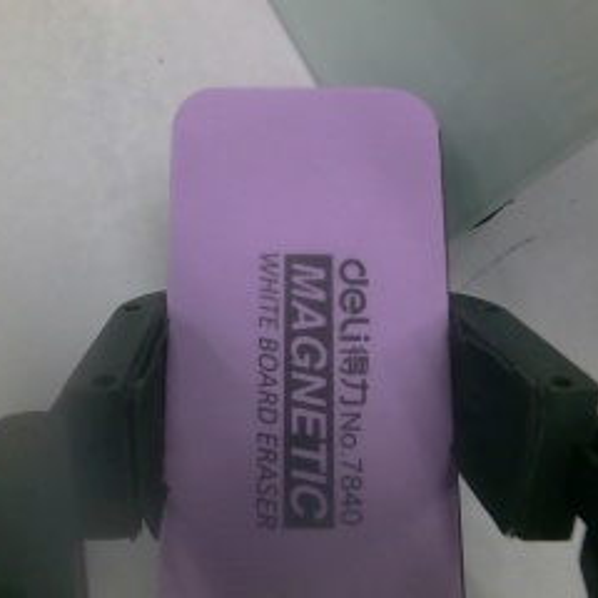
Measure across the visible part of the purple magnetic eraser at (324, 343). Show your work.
Real span ≈ 4.6 cm
Opposite edges: (170, 343), (447, 343)
Span in the image = 447 − 170 = 277 px
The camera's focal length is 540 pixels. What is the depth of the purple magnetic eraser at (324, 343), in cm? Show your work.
Distance = focal length × real span / span in the image = 540 × 4.6 / 277 = 9.0 cm
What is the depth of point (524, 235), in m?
0.139
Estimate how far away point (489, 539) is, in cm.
12.2
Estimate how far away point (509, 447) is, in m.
0.075
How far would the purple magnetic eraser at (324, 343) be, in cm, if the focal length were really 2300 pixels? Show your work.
Distance = focal length × real span / span in the image = 2300 × 4.6 / 277 = 38.2 cm
